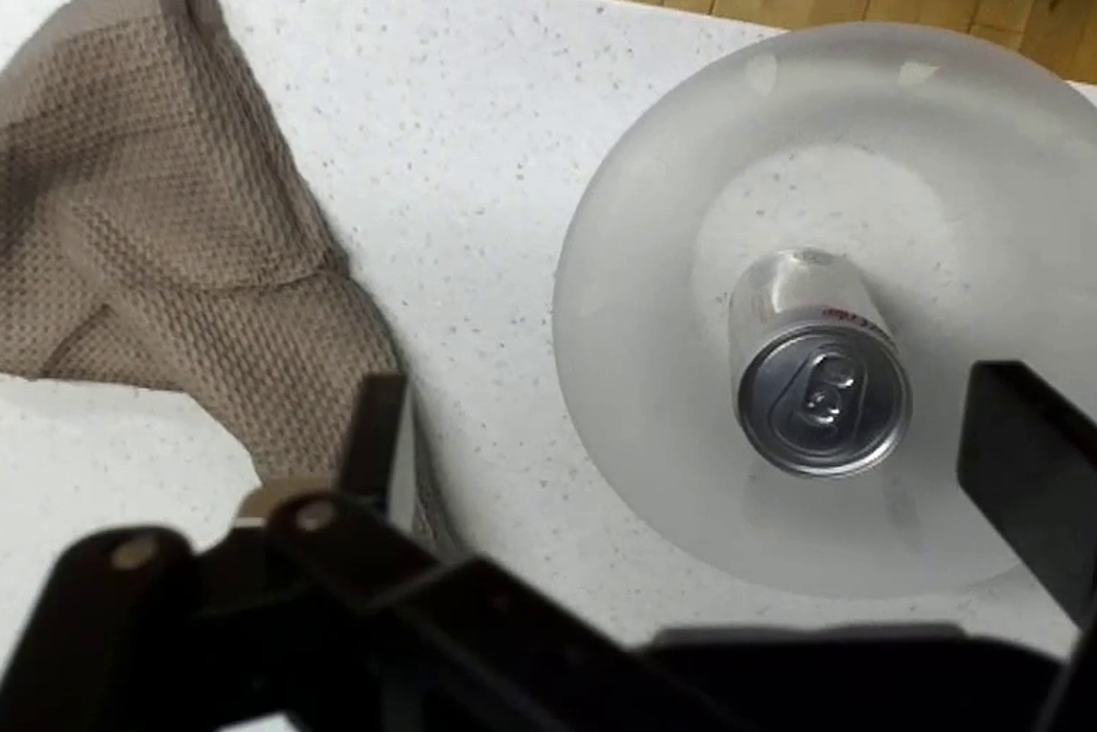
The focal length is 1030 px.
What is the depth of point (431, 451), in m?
0.48
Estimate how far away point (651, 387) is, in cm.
40.8
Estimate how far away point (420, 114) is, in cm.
44.2
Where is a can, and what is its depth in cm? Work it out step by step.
Location: (819, 382)
Opposite edges: (732, 371), (896, 355)
Span in the image = sqrt((896 - 732)**2 + (371 - 355)**2) = 165 px
Physical span ~ 5.0 cm
Depth = focal length * physical span / span in the image = 1030 * 5.0 / 165 = 31.2 cm
